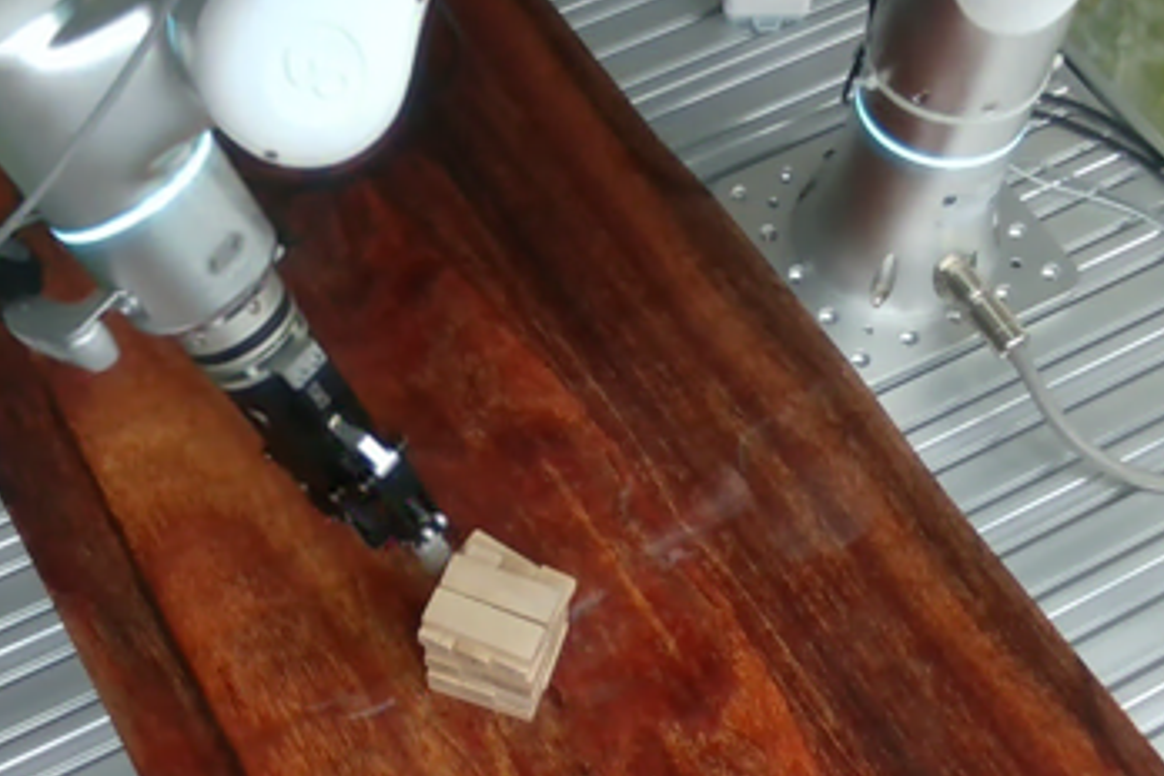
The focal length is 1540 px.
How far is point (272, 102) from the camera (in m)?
0.681
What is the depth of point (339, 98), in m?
0.691
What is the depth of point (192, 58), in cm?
69.4
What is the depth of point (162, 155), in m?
0.793
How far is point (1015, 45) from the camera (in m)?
0.980
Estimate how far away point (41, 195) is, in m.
0.793
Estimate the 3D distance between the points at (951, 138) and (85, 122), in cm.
58.7
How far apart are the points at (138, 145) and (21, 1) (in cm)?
8.9
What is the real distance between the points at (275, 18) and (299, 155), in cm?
6.3
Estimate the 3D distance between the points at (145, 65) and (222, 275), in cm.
12.7
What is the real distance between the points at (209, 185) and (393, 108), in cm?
15.7
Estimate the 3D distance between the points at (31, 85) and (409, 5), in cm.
19.8
